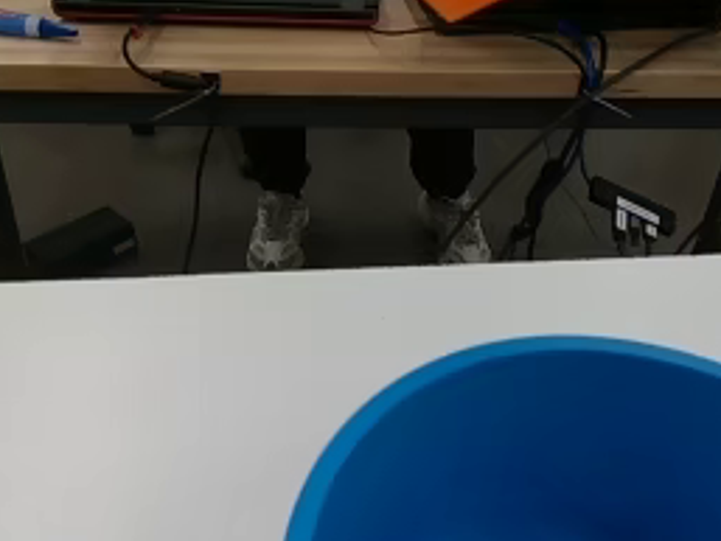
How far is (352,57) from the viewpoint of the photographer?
3.083ft

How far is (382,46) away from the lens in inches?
37.92

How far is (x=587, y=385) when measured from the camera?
26.8 cm

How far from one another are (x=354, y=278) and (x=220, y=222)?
65.29 inches

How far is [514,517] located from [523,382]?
60mm

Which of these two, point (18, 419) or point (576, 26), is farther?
point (576, 26)

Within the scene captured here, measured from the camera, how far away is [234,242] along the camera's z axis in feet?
6.526

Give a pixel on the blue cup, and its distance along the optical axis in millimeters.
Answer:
(565, 466), 288 millimeters

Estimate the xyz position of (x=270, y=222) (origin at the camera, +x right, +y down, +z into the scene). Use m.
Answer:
(-0.194, -0.103, 1.835)

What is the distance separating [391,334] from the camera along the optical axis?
0.399 m

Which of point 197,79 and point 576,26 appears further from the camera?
point 576,26

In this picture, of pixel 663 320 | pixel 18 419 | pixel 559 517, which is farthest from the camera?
pixel 663 320

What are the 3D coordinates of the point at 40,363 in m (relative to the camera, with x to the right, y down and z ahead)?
(-0.140, 0.040, 0.376)

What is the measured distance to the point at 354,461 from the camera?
0.749 feet

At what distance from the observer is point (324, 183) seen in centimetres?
216.0

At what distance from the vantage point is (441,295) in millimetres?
423

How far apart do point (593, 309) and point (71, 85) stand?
67.5 cm

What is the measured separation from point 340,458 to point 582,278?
0.252 metres
